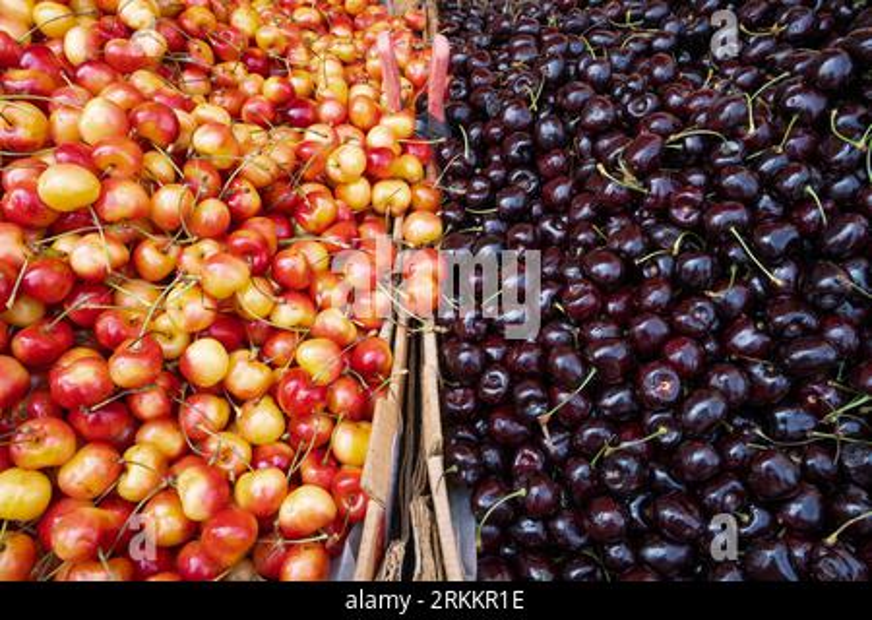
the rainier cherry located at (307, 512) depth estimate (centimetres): 29.4
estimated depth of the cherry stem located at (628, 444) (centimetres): 28.1
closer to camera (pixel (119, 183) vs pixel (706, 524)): pixel (706, 524)
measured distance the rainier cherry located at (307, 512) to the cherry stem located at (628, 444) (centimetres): 13.6
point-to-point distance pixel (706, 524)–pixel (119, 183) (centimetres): 28.9
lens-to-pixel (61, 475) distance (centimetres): 28.2
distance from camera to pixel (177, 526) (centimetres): 28.4
